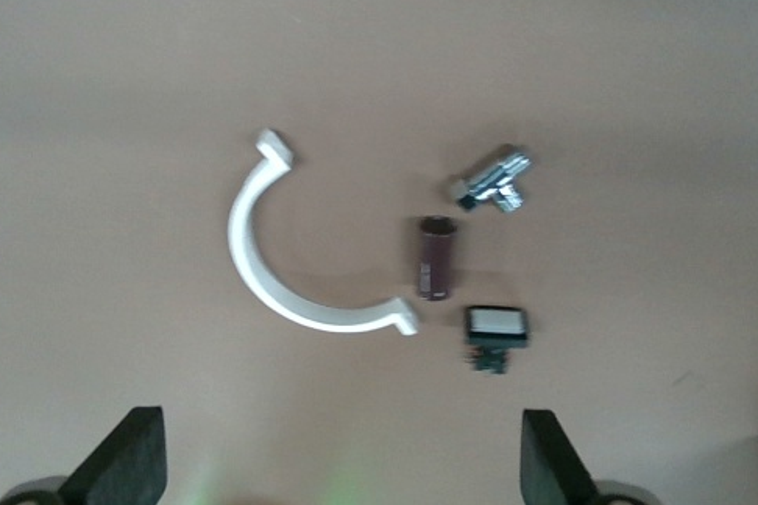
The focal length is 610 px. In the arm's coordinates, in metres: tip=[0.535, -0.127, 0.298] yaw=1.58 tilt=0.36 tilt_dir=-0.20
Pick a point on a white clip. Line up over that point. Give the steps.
White clip: at (253, 267)
Going straight down, the gripper lands at: (396, 122)
Error right in the picture ≈ -0.115 m
Error up in the picture ≈ -0.115 m
Picture right, in the arm's axes = (cos(yaw), sin(yaw)) = (cos(1.58), sin(1.58)) = (-0.009, 1.000)
Picture up, in the arm's axes = (-sin(yaw), cos(yaw)) = (-1.000, -0.009)
Move = error right * picture right + error up * picture up = -0.115 * (-0.009, 1.000) + (-0.115) * (-1.000, -0.009) = (0.116, -0.114) m
Goal = tip + move = (0.535, -0.127) + (0.116, -0.114) = (0.651, -0.241) m
Length of the move = sqrt(0.116^2 + (-0.114)^2) = 0.163 m
Lined up before the move (within 0.02 m)? 0.163 >= 0.02, so no
